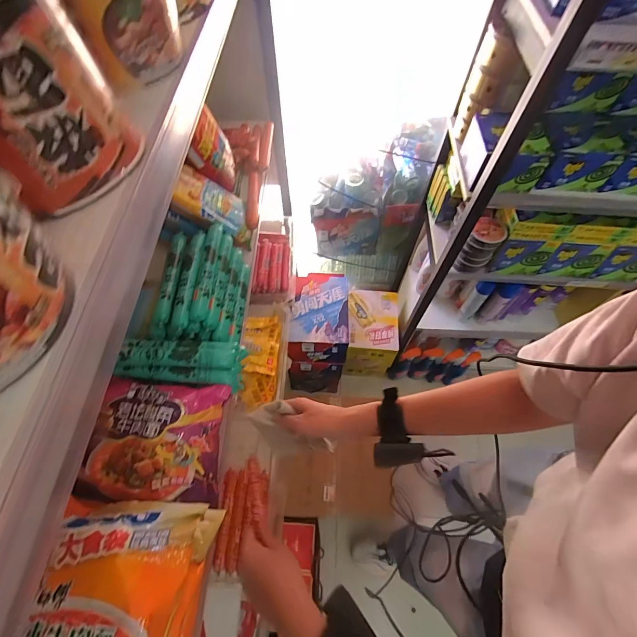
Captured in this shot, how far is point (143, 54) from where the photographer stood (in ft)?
1.00

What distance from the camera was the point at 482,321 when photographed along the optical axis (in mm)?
1215

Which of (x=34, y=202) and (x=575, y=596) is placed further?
(x=575, y=596)

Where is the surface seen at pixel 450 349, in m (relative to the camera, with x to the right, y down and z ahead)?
(0.559, 0.133, 1.464)

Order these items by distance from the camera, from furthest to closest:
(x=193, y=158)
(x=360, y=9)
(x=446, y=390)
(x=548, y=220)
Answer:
(x=360, y=9) > (x=548, y=220) > (x=193, y=158) > (x=446, y=390)

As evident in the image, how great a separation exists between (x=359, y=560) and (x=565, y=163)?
1.32 metres

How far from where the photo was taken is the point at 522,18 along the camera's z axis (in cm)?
60.3

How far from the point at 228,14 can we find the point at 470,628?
1285mm

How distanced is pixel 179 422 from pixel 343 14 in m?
1.27

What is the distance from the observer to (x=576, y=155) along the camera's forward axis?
67.2 cm

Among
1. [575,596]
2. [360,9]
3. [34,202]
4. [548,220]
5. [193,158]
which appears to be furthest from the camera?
[360,9]

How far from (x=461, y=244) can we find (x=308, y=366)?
0.68 m

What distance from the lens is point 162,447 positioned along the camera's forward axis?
15.01 inches

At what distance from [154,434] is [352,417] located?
0.26 meters

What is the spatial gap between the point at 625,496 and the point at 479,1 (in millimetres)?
1241

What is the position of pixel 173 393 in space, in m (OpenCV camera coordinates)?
(-0.174, 0.090, 0.414)

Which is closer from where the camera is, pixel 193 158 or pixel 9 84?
pixel 9 84

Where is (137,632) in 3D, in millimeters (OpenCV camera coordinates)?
(-140, 243, 267)

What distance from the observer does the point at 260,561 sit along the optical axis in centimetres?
43.8

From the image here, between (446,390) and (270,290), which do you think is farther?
(270,290)

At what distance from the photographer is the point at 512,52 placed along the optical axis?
0.63m

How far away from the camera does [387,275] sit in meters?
1.74

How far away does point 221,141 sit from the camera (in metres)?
0.62
